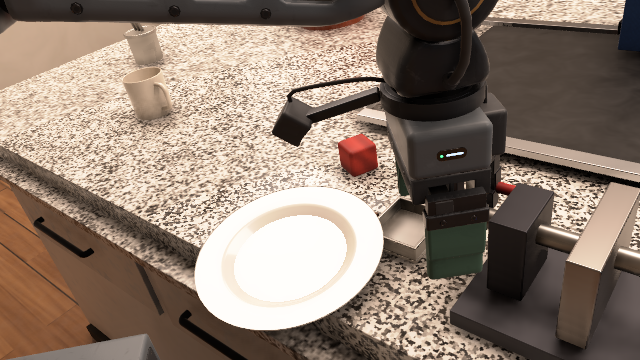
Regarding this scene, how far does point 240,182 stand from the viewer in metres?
0.903

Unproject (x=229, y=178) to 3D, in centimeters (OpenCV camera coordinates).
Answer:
(-16.0, -0.3, 91.9)

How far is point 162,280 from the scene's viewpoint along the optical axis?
107.5cm

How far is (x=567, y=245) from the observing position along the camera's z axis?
0.526 metres

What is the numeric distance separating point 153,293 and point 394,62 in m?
1.026

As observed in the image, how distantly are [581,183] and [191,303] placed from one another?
73.4cm

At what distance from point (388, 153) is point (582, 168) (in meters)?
0.304

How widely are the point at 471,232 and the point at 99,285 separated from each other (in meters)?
1.402

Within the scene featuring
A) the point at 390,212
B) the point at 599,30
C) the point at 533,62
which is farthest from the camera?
the point at 599,30

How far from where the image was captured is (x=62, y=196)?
104.8 cm

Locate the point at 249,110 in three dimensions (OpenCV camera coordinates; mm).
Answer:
(-155, -153, 1147)

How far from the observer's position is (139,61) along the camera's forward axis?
1525 mm

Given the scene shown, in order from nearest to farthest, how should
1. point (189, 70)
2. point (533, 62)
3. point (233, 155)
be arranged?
point (233, 155)
point (533, 62)
point (189, 70)

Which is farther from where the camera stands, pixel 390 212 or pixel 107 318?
pixel 107 318

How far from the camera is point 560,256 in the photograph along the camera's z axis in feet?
2.012

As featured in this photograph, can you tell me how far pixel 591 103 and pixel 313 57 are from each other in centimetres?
69.5

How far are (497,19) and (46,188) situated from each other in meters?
1.122

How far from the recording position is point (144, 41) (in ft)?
4.891

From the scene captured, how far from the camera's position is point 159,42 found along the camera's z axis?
170.0cm

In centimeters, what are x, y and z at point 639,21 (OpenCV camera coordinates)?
(61.0, -30.3, 99.4)

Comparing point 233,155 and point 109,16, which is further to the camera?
point 233,155

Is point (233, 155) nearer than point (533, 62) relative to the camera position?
Yes

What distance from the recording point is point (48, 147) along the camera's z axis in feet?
3.764
